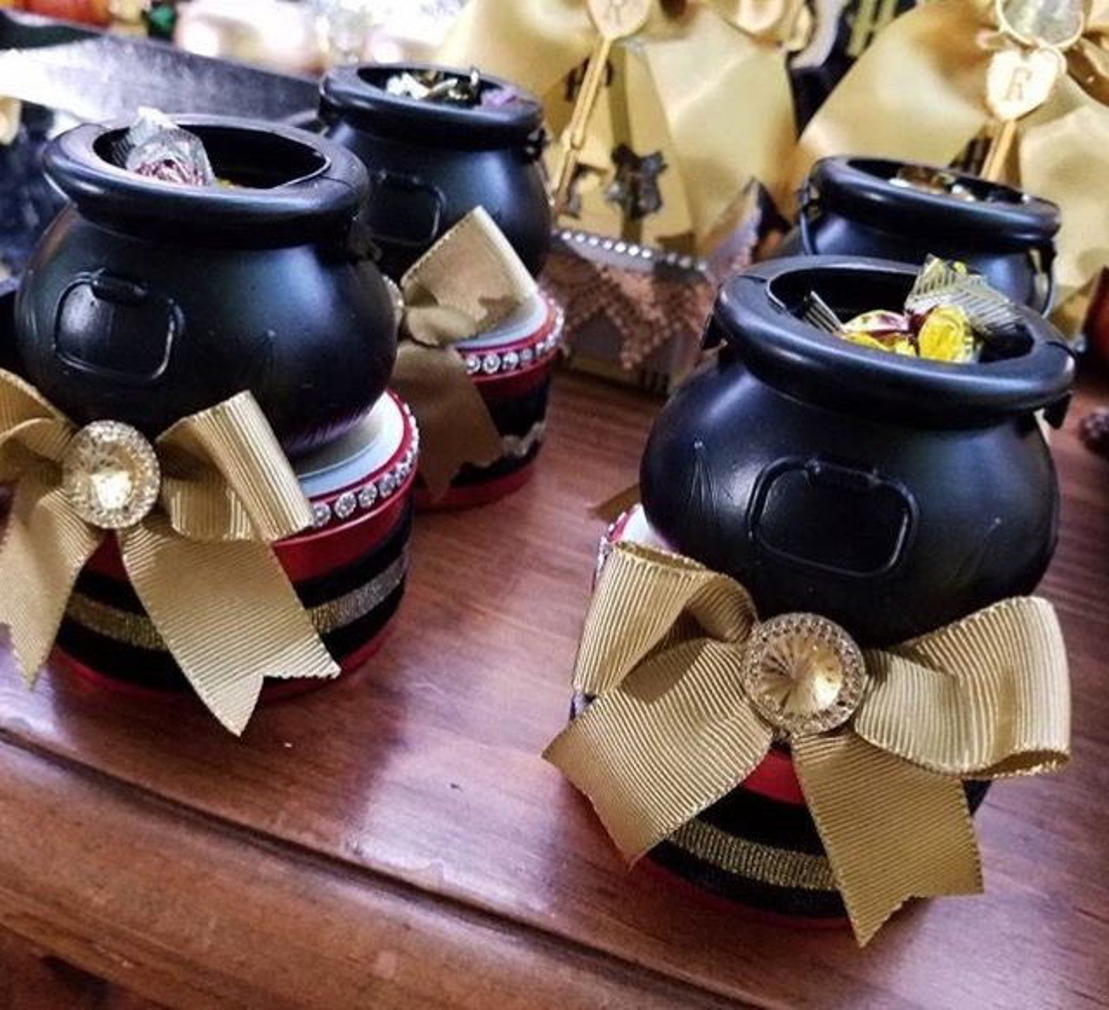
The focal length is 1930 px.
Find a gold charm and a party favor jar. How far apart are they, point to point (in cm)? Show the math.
Gold charm: pixel (803, 674), depth ≈ 32.9 cm
Party favor jar: pixel (829, 595), depth ≈ 32.4 cm
Difference in the image plane ≈ 1.4 cm
Depth difference = 32.9 - 32.4 = 0.5 cm
Distance = sqrt(difference in the image plane^2 + depth difference^2) = sqrt(1.4^2 + 0.5^2) = 1.5 cm
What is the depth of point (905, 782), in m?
0.33
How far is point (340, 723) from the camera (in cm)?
39.3
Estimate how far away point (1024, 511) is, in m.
0.33
